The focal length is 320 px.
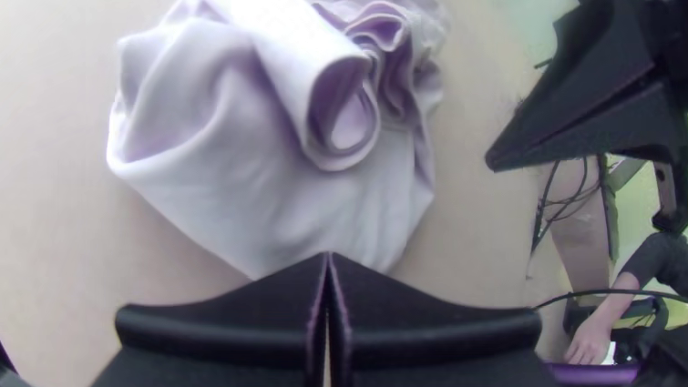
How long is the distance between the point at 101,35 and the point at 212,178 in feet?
0.45

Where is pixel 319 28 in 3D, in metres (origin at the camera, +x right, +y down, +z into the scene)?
(-0.008, -0.054, 0.093)

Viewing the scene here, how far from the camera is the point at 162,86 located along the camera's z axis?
0.08 metres

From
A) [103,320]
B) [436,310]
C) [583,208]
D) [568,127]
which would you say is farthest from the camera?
[583,208]

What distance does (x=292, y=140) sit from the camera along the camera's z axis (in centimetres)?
11.1

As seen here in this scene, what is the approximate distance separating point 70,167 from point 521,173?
0.48m

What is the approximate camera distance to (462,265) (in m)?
0.28

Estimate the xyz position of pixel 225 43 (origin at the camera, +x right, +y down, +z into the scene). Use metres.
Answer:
(-0.036, -0.047, 0.085)

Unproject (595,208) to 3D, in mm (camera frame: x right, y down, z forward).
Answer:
(778, 58, 741)

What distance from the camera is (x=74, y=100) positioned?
0.12 m

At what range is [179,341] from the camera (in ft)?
0.12

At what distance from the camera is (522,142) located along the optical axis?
0.09 meters

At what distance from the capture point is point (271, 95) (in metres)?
0.10

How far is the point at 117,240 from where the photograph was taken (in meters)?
0.12

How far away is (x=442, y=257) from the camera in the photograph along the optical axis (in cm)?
26.0

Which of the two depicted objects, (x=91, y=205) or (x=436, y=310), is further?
(x=91, y=205)

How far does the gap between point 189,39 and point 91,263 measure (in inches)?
4.68

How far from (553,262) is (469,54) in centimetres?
36.9

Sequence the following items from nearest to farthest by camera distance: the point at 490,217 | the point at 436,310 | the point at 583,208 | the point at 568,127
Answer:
the point at 436,310 < the point at 568,127 < the point at 490,217 < the point at 583,208

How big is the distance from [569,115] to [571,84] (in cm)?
1.0

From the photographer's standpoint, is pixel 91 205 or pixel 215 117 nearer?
pixel 215 117

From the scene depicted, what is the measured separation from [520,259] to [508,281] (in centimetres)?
4.9

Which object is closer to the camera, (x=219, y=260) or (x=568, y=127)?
(x=568, y=127)
